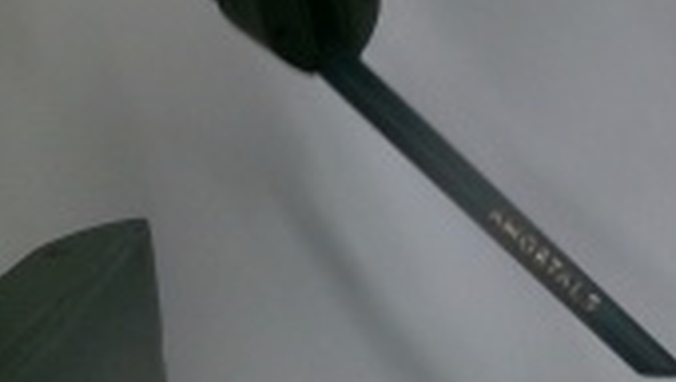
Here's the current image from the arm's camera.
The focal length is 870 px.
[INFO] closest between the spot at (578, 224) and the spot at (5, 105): spot at (578, 224)
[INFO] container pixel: Not visible
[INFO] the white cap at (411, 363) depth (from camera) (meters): No white cap visible
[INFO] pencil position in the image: (510, 224)
